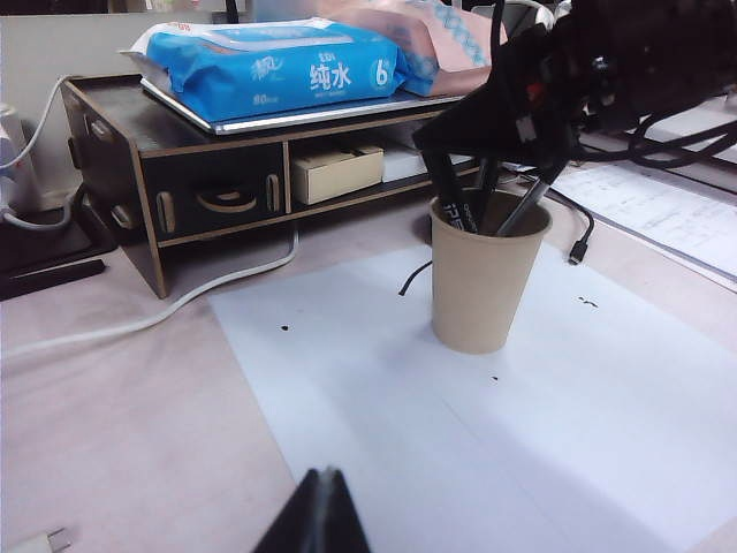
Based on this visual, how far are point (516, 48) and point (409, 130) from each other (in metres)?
0.263

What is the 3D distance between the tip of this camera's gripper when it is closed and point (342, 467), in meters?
0.185

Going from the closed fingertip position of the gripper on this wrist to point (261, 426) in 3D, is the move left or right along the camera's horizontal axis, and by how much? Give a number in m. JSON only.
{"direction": "left", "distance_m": 0.055}

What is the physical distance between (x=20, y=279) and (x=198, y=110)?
0.617ft

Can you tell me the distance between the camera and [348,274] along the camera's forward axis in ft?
1.412

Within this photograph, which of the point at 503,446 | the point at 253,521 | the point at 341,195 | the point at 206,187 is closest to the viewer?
the point at 253,521

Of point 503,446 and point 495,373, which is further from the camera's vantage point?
point 495,373

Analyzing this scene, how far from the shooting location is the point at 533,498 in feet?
0.855

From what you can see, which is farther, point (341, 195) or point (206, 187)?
point (341, 195)

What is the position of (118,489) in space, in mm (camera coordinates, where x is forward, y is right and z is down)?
(253, -125, 102)

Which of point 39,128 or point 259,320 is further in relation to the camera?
point 39,128

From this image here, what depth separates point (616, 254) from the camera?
0.484 meters

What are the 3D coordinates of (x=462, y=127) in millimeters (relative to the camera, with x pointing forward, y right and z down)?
(285, 46, -82)

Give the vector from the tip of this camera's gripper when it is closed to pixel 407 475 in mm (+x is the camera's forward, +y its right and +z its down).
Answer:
(173, 24, 63)

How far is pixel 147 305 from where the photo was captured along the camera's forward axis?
0.380 meters

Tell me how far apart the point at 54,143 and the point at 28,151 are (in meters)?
0.047

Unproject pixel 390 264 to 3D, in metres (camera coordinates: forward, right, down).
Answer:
(0.449, 0.011, -0.012)

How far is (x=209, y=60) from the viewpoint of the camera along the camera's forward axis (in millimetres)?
348

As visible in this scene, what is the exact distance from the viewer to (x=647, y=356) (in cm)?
36.0

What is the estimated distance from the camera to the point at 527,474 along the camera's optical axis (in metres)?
0.273

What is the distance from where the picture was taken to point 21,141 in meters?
0.460

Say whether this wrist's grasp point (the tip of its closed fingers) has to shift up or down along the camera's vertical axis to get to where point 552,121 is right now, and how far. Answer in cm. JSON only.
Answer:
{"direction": "up", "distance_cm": 11.1}

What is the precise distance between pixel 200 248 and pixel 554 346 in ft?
0.982

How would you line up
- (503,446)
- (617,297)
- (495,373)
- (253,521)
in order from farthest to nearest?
(617,297) > (495,373) > (503,446) > (253,521)

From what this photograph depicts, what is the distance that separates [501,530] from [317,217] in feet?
1.140

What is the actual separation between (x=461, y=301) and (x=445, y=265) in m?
0.026

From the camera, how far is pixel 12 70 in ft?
1.500
